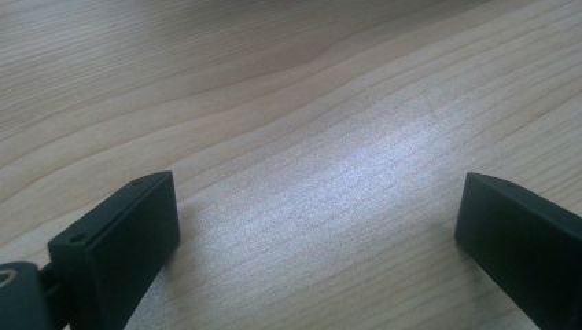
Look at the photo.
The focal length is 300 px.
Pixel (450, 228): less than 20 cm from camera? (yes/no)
yes
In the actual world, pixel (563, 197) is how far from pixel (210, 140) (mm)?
150 mm
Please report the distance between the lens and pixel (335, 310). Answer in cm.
10.1 cm
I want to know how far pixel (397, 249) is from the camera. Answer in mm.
110 mm
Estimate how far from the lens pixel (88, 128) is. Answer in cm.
13.6 cm
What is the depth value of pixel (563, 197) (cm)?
12.2 cm
